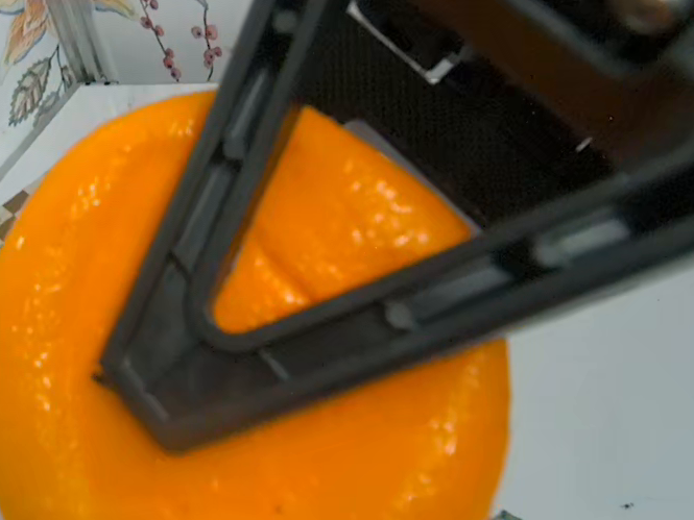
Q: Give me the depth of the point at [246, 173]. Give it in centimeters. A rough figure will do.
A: I'd say 8 centimeters.
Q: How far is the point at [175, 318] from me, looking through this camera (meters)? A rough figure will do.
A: Depth: 0.08 meters.
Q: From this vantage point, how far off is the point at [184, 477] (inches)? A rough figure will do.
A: Depth: 3 inches.
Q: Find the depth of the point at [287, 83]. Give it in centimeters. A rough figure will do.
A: I'd say 8 centimeters.
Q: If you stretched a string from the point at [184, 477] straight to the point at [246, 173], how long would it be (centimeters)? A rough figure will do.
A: They're about 3 centimeters apart.
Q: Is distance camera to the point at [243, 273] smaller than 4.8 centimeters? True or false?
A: False.
